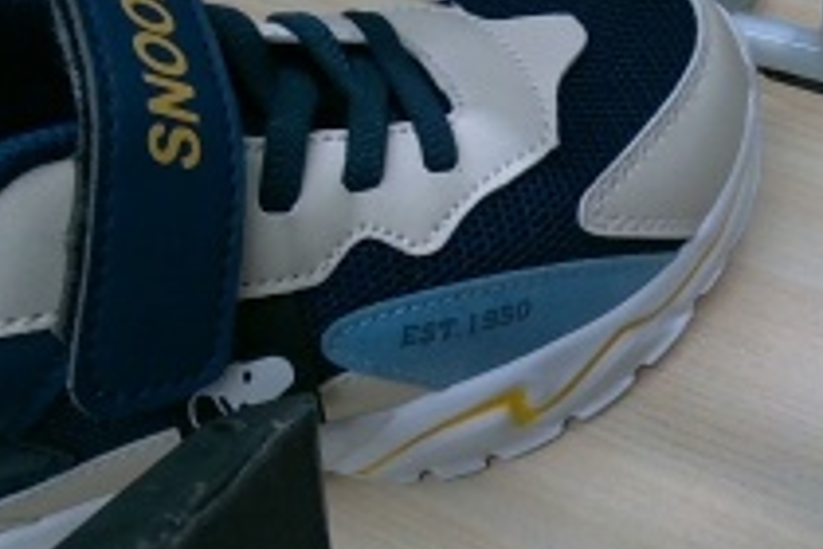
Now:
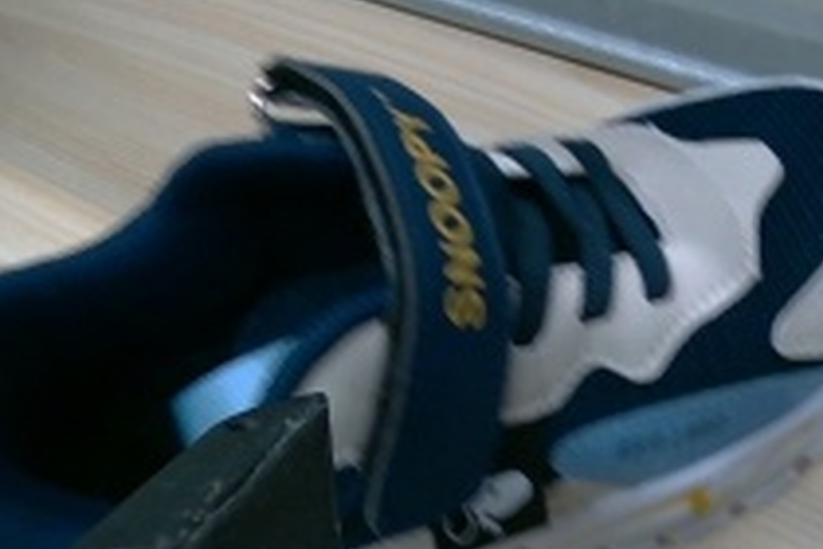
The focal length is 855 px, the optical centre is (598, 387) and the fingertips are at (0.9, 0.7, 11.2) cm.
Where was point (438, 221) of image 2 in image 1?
[144, 52]
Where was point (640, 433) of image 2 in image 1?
[429, 318]
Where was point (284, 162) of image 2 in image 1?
out of view
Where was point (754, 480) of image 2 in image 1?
[580, 385]
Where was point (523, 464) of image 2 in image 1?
[286, 351]
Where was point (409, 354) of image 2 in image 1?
[95, 190]
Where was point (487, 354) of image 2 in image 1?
[211, 202]
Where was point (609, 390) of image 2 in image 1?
[382, 263]
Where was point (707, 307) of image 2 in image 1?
[498, 177]
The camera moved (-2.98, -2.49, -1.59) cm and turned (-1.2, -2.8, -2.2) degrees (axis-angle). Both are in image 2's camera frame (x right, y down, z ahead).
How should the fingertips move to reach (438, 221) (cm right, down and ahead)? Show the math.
Same point in image 1: (144, 52)
Lens distortion: small
Corrected for the turn = (144, 52) rotated by (1.2, 2.8, 2.2) degrees = (206, 23)
Disparity in x = 206 - 438 = -232 px
Pixels from centre = 206 - 598 = -392 px
Depth = (focal length * move right - pixels from centre * move ahead) / disparity = (855 * (-2.98) - (-392) * (-1.59)) / (-232) = (-2547.9 - 623.28) / (-232) = -3171.18 / (-232) = 13.7 cm
Right of the camera = (x - centre x) * depth / focal length = (438 - 598) * 13.7 / 855 = -2.6 cm
Down from the camera = (y - centre y) * depth / focal length = (221 - 387) * 13.7 / 855 = -2.7 cm
Offset = (right, down, depth) - fingertips = (-2.6, -2.7, 13.7) - (0.9, 0.7, 11.2) = (-3.5, -3.4, 2.5) cm
Would the fingertips close on that exact spot? no
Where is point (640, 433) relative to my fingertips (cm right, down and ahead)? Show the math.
Same point in image 1: (429, 318)
Lens distortion: small
Corrected for the turn = (429, 318) rotated by (1.2, 2.8, 2.2) degrees = (475, 295)
Disparity in x = 475 - 640 = -165 px
Pixels from centre = 475 - 598 = -123 px
Depth = (focal length * move right - pixels from centre * move ahead) / disparity = (855 * (-2.98) - (-123) * (-1.59)) / (-165) = (-2547.9 - 195.57) / (-165) = -2743.47 / (-165) = 16.6 cm
Right of the camera = (x - centre x) * depth / focal length = (640 - 598) * 16.6 / 855 = 0.8 cm
Down from the camera = (y - centre y) * depth / focal length = (433 - 387) * 16.6 / 855 = 0.9 cm
Offset = (right, down, depth) - fingertips = (0.8, 0.9, 16.6) - (0.9, 0.7, 11.2) = (-0.1, 0.2, 5.4) cm
Would the fingertips close on that exact spot? no
